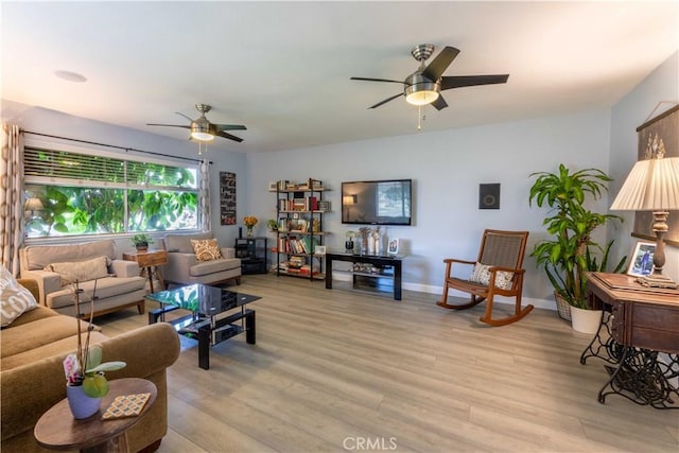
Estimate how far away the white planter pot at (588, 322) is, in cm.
302.9
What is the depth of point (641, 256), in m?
2.29
